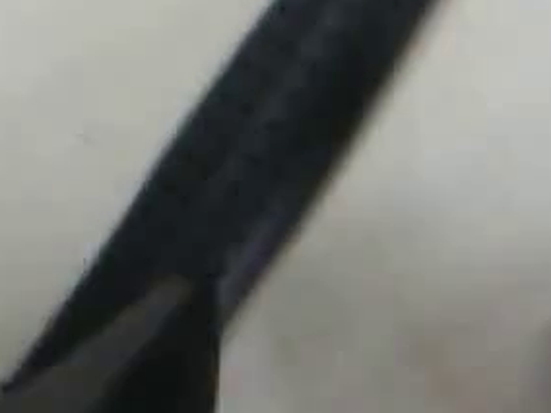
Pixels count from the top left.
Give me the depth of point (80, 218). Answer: ~17.4 centimeters
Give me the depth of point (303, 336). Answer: ~16.6 centimeters
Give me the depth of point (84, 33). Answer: ~17.6 centimeters
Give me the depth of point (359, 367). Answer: ~16.4 centimeters
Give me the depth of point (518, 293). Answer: ~16.0 centimeters
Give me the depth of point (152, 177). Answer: ~16.6 centimeters
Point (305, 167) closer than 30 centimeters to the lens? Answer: yes
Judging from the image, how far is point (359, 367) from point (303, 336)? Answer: ~1.1 centimeters
